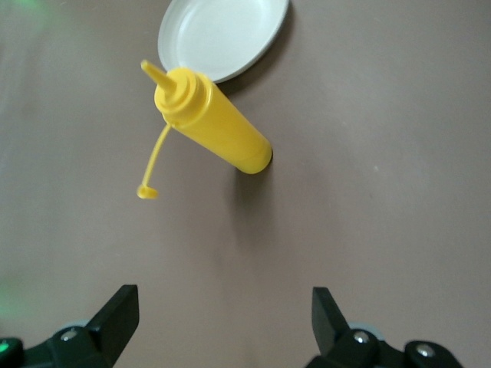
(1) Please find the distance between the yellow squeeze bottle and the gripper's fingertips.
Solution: 5.0 inches.
